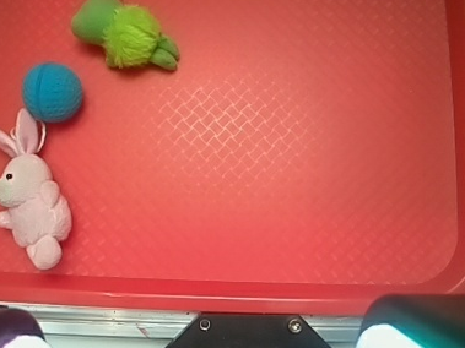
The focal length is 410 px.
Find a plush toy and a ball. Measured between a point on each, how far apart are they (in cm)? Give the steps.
Plush toy: pixel (128, 32), depth ≈ 29.7 cm
Ball: pixel (52, 92), depth ≈ 29.3 cm
Gap in the image plane ≈ 7.1 cm
Depth gap = 29.7 - 29.3 = 0.4 cm
Distance = √(gap in the image plane² + depth gap²) = √(7.1² + 0.4²) = 7.1 cm
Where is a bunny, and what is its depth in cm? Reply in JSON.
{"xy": [30, 196], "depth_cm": 28.6}
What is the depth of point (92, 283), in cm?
29.6
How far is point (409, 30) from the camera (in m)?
0.32
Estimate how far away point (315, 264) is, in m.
0.30
